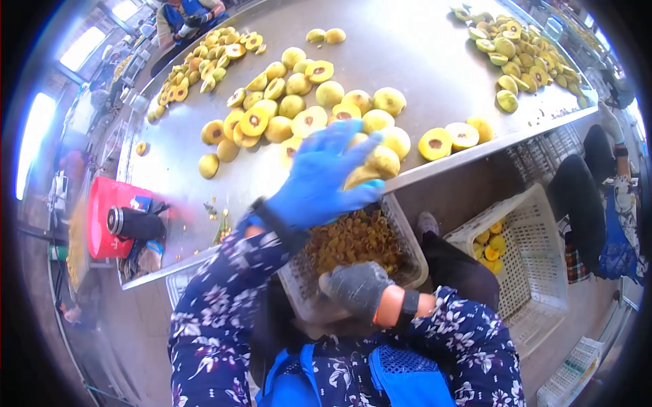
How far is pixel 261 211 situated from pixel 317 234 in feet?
1.770

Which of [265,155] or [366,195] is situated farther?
[265,155]

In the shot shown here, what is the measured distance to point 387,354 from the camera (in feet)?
0.729

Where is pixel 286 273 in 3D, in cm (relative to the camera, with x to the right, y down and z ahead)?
(-13.2, 17.4, 53.2)

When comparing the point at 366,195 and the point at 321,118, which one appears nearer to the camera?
the point at 366,195

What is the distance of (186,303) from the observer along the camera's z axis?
182 mm

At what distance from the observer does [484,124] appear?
1.067 ft

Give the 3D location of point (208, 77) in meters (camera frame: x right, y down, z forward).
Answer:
(-0.431, -0.449, 0.504)

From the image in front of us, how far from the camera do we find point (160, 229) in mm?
478

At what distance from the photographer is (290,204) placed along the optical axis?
0.229 meters

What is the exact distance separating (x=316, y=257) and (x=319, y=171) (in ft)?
1.787

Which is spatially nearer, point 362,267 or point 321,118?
point 362,267

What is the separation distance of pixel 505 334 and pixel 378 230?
1.814 feet

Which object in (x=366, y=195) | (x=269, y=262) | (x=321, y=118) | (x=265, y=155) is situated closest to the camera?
(x=269, y=262)

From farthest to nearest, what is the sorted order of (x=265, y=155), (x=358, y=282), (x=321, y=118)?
1. (x=265, y=155)
2. (x=321, y=118)
3. (x=358, y=282)

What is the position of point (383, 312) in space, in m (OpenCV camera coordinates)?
(0.065, 0.142, 0.255)

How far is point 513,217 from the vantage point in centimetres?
61.1

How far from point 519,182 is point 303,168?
0.931m

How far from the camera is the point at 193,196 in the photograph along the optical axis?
1.528 feet

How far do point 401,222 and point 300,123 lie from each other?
12.77 inches

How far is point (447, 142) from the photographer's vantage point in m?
0.321

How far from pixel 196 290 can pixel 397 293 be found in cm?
26.3

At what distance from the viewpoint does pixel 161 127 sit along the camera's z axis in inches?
22.53
